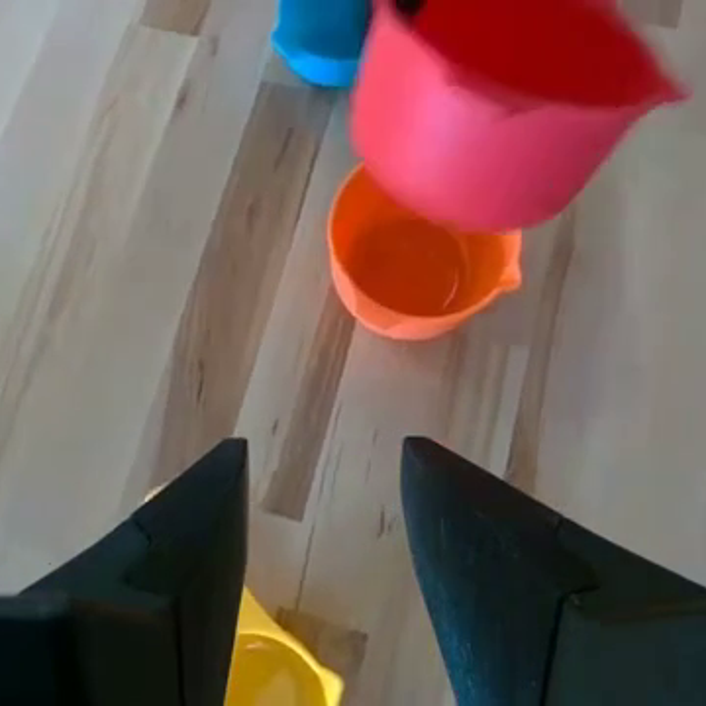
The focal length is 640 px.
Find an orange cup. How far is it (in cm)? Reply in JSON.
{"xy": [420, 273], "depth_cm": 33.2}
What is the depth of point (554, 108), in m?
0.146
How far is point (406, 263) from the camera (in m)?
0.333
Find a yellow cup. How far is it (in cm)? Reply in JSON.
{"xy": [281, 677], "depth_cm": 28.5}
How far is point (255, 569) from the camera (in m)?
0.303
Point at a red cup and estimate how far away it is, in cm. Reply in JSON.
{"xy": [469, 87], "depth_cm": 14.7}
